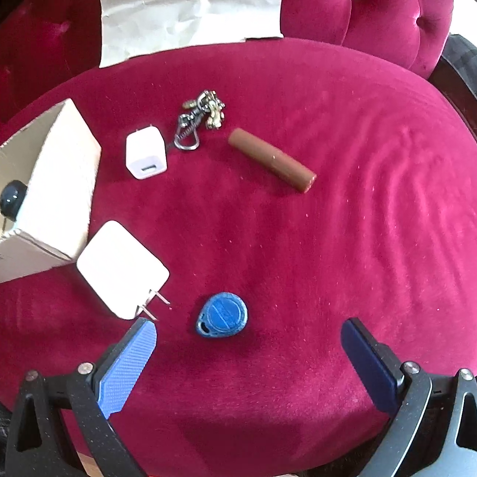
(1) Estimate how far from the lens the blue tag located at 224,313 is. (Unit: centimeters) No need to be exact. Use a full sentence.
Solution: The distance between the lens and the blue tag located at 224,313 is 13 centimeters.
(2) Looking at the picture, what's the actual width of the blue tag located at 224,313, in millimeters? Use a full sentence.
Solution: The span of the blue tag located at 224,313 from edge to edge is 30 millimeters.
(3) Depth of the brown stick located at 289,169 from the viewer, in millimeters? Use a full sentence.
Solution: The camera sees the brown stick located at 289,169 at a depth of 152 millimeters.
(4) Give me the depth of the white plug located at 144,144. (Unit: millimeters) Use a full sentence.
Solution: The distance between the lens and the white plug located at 144,144 is 144 millimeters.
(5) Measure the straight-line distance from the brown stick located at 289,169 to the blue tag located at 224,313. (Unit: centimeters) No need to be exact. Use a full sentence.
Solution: The brown stick located at 289,169 and the blue tag located at 224,313 sit about 11 centimeters from each other.
